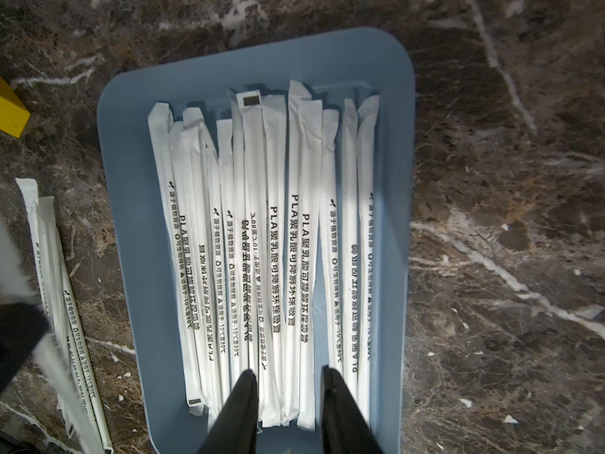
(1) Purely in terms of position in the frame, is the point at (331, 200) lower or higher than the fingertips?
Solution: higher
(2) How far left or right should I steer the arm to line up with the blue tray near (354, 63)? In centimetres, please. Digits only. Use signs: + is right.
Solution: +3.7
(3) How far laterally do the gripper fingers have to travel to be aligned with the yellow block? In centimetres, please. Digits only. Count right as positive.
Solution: -24.4
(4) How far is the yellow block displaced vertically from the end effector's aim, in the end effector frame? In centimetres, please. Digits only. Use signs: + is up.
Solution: +8.1
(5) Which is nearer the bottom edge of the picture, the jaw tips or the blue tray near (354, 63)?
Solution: the jaw tips
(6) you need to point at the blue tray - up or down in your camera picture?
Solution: up
